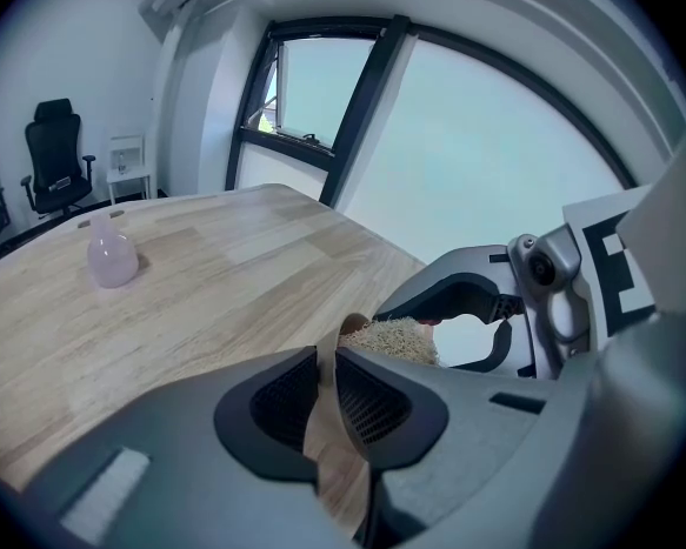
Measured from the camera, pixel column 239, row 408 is 4 cm away.
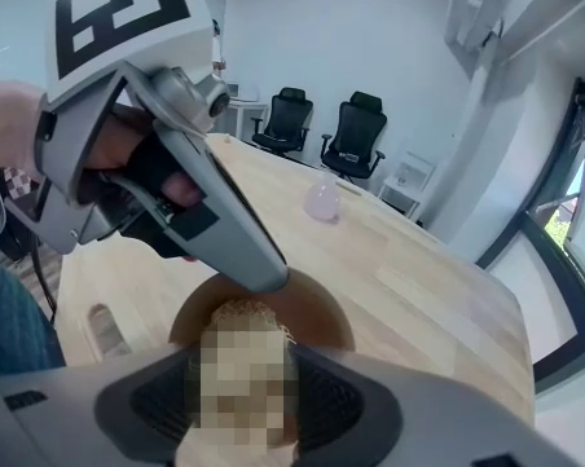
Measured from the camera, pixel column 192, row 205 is 8 cm away.
